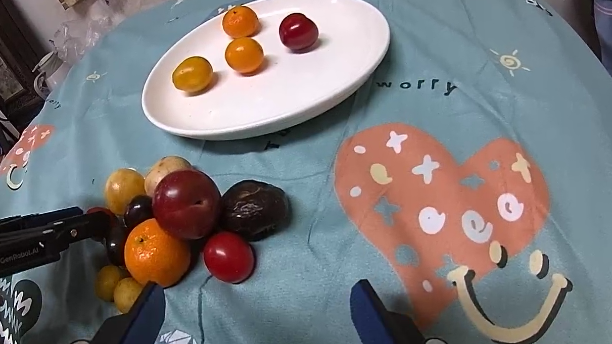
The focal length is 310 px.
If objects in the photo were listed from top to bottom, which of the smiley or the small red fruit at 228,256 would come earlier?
the small red fruit
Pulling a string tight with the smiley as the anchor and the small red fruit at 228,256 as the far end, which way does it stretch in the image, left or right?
left
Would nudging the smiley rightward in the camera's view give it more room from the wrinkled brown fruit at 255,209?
yes
